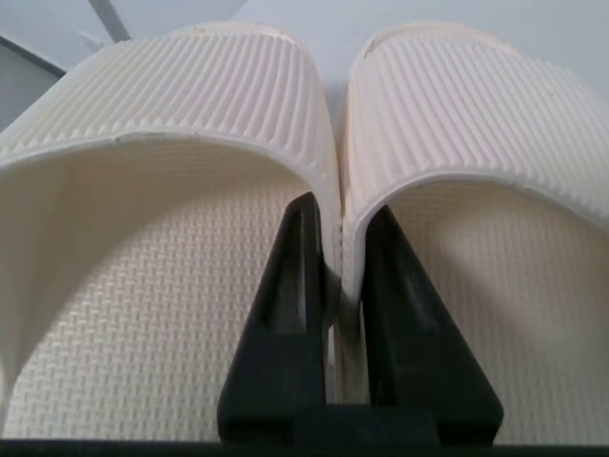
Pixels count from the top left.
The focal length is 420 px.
Input: Which has more distance from the camera: the surface at (259, 197) or the surface at (510, 22)?
Output: The surface at (510, 22)
Input: Depth reading at the surface at (519, 18), in metres? Round it.
Output: Roughly 0.31 m
Input: Please report the distance between the lens and the surface at (140, 24). Measure in metres. Round it.
Output: Roughly 0.75 m
Input: I want to know how far the surface at (520, 18) is from the camera. Measure in metres. Round it.
Output: Roughly 0.31 m
Input: Give an estimate of the distance between the surface at (259, 197) and the surface at (519, 18). Measure in metres. Round it.
Output: Roughly 0.26 m
Input: Tell me the distance from the viewpoint to the surface at (4, 218). Measure in metres. Round it.
Output: Roughly 0.15 m
